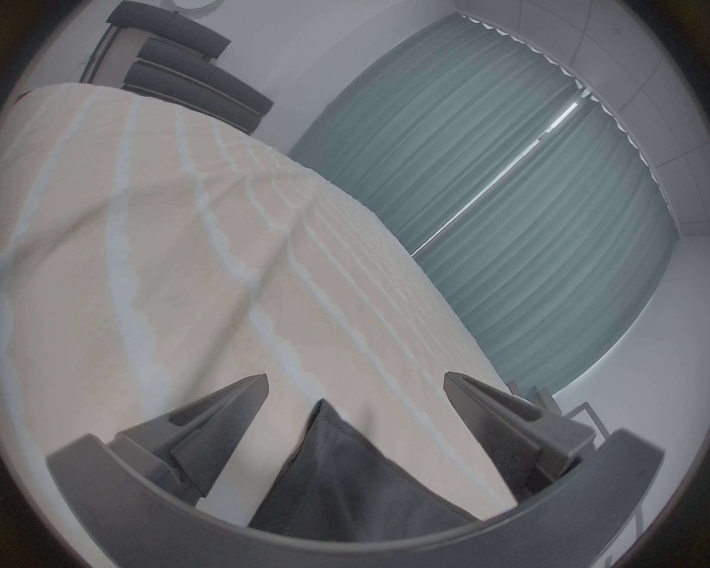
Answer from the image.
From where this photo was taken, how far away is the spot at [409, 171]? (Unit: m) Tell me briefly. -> Roughly 1.302 m from the viewpoint.
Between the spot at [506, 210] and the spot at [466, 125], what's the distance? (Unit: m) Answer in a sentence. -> The distance is about 0.726 m.
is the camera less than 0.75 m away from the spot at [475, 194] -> No.
